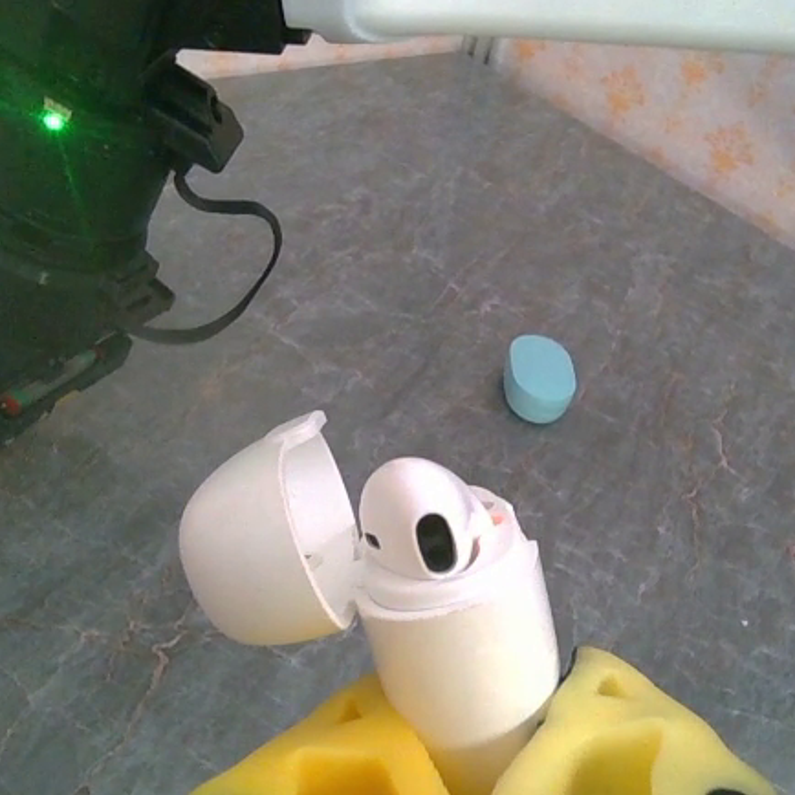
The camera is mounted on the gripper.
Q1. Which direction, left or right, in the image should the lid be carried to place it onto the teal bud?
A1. right

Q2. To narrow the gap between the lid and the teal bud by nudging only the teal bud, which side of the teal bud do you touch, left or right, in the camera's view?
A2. right

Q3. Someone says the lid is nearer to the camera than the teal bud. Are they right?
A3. yes

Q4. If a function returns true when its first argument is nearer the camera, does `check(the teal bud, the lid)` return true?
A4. no

